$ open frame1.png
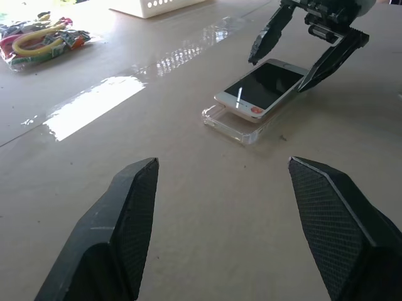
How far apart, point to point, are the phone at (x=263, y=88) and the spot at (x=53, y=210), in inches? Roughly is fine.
9 inches
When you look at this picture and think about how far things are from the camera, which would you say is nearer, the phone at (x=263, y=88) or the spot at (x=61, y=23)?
The phone at (x=263, y=88)
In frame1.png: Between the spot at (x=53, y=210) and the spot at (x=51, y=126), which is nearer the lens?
The spot at (x=53, y=210)
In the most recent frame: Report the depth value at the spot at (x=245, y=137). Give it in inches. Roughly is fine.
9 inches
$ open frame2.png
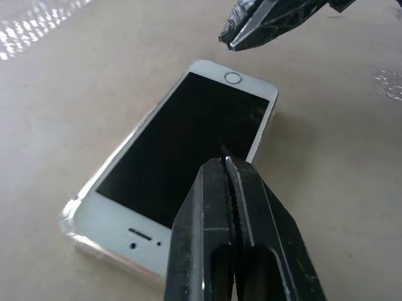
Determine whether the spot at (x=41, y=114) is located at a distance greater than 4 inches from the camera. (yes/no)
Yes
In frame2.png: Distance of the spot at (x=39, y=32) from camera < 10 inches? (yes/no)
Yes
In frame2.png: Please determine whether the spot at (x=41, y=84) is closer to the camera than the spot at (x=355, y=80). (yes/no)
Yes
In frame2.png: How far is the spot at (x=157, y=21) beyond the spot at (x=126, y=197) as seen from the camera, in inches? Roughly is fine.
4 inches
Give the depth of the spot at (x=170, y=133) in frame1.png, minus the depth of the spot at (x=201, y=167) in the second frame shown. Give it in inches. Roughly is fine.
6 inches
